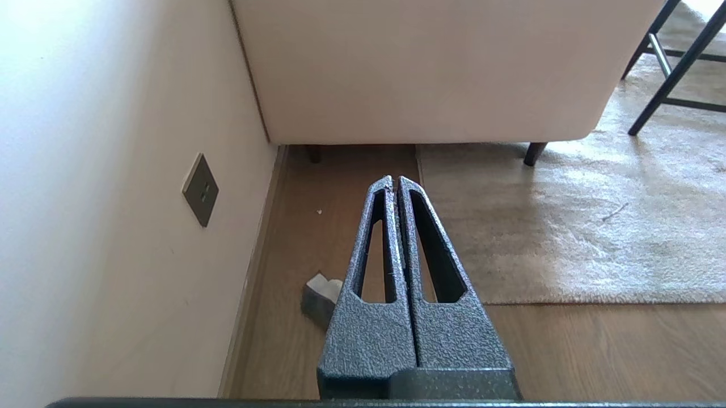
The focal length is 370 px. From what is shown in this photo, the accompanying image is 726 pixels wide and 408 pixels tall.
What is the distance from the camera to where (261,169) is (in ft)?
2.940

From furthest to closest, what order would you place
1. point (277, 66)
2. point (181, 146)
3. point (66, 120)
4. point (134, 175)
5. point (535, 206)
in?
point (535, 206) → point (277, 66) → point (181, 146) → point (134, 175) → point (66, 120)

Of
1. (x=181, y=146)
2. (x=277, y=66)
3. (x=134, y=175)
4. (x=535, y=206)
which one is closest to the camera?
(x=134, y=175)

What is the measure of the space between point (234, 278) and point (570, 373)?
0.684 m

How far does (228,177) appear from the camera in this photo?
2.229ft

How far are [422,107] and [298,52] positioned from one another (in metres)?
0.308

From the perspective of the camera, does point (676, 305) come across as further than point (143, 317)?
Yes

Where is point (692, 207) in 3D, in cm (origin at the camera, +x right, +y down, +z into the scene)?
(88.4, -1.3, 98.2)

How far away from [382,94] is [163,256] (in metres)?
0.586

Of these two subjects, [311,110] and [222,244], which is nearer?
[222,244]

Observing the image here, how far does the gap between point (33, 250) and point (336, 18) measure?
63.1 centimetres

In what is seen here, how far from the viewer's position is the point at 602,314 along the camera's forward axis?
0.804m

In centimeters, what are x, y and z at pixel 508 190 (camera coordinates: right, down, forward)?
(40.7, -6.1, 103.2)

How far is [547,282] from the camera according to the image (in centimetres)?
84.8

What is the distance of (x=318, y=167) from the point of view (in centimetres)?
111.2

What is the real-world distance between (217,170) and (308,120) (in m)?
0.333

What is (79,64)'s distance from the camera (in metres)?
0.327

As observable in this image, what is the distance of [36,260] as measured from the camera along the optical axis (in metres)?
0.283

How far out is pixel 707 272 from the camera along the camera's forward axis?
85.5 cm

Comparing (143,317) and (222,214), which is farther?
(222,214)

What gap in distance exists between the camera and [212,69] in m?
0.612

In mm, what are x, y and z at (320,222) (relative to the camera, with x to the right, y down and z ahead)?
(-112, 29, 980)

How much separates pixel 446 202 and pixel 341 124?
0.350m
